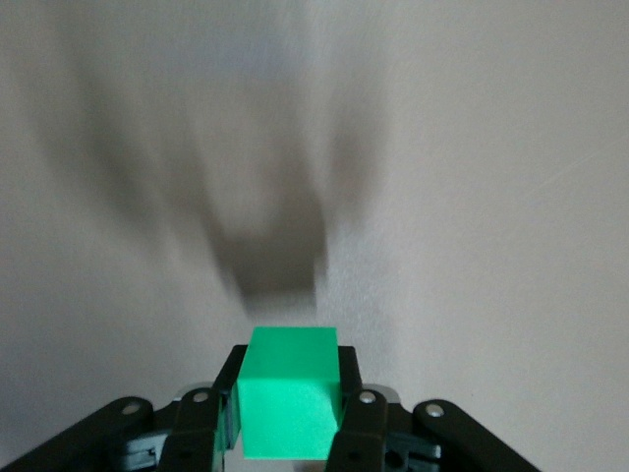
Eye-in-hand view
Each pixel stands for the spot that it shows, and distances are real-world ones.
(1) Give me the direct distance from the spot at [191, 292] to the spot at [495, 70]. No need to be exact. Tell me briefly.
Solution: 17 cm or so.
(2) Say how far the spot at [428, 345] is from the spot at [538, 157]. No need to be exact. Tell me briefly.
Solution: Close to 11 cm.
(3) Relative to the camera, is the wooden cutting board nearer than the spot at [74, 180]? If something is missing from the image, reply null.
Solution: null
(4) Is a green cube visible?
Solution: Yes.
